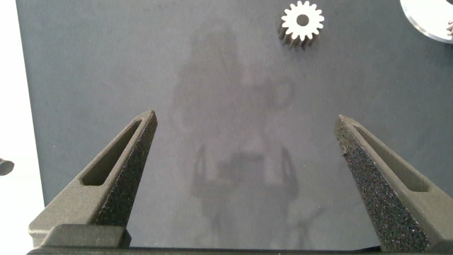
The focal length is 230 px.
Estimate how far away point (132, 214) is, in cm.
30.2
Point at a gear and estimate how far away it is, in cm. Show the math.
Pixel: (301, 25)
Opposite edges: (285, 15), (317, 35)
Apparent size = sqrt((317 - 285)^2 + (35 - 15)^2) = 38 px
Actual size ≈ 4.7 cm
Depth = focal length * actual size / apparent size = 230 * 4.7 / 38 = 28.4 cm
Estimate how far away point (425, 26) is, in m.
0.295
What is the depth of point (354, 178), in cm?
10.5
